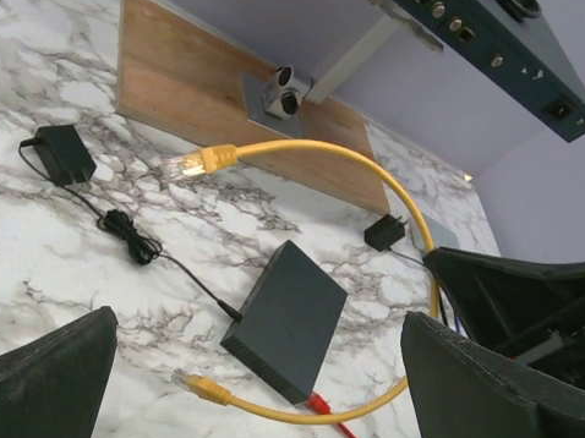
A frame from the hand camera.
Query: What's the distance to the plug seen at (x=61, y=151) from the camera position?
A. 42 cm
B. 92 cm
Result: A
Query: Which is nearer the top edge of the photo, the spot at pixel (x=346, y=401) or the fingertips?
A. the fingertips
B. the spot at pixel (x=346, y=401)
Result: A
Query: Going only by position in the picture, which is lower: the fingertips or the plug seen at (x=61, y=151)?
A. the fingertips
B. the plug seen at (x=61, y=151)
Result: A
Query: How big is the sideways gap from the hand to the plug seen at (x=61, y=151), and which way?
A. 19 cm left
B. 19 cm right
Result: A
